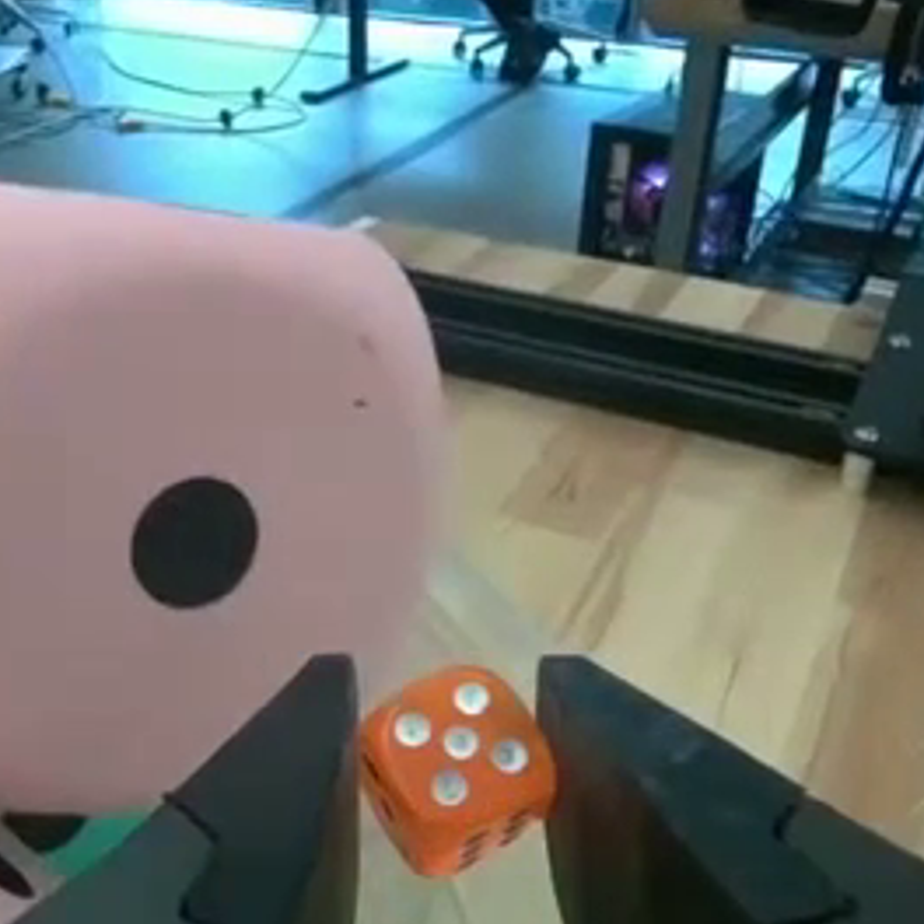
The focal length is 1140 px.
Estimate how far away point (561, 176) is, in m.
3.383
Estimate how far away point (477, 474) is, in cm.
49.0
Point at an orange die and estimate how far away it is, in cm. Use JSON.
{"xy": [460, 771], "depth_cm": 10.2}
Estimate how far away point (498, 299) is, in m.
0.610
